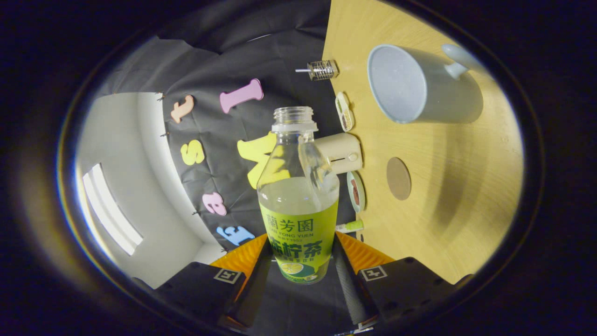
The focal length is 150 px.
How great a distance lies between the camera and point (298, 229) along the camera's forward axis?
85 millimetres

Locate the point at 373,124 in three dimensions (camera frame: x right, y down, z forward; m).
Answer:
(0.213, -0.161, 0.395)

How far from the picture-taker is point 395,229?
1.120 feet

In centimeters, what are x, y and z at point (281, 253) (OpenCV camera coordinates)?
(-1.6, 7.2, 9.7)

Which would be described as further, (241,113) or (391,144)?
(241,113)

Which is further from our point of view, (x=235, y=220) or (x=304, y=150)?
(x=235, y=220)

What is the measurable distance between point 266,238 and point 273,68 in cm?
87.4

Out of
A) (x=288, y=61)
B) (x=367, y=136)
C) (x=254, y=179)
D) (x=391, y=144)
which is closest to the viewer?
(x=391, y=144)

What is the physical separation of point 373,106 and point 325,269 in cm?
43.1

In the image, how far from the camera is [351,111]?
1.741 ft

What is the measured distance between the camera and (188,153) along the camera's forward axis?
0.851 meters

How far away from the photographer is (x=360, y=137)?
0.557 metres

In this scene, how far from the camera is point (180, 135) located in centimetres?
80.7

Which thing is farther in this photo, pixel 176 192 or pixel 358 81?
pixel 176 192

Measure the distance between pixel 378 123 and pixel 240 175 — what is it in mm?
801

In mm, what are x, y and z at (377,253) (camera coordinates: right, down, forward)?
(53, 66, 80)

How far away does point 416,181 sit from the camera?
0.744 feet

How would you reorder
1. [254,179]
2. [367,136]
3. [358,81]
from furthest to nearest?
1. [254,179]
2. [367,136]
3. [358,81]

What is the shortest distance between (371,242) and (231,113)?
114.1 centimetres

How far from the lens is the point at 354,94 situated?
1.459 ft

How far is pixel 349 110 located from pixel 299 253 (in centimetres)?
56.8

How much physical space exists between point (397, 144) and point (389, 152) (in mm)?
62

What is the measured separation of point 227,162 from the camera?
84.4 centimetres
